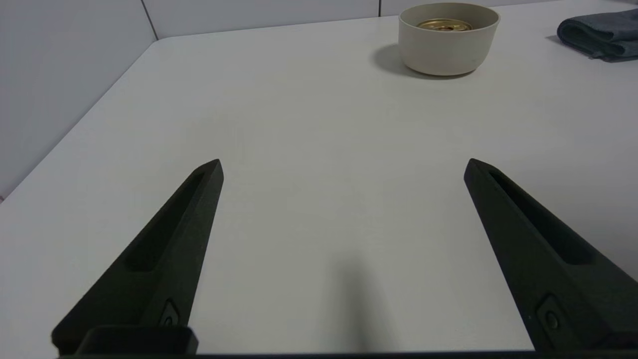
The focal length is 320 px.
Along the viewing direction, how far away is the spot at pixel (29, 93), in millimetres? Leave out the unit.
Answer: 320
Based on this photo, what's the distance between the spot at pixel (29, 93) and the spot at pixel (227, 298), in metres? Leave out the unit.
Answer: 0.308
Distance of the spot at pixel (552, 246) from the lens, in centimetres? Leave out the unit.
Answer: 8.2
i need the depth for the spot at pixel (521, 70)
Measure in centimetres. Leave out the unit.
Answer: 38.6
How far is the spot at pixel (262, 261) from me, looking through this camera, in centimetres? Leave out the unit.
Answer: 21.5
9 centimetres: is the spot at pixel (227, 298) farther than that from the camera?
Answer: yes
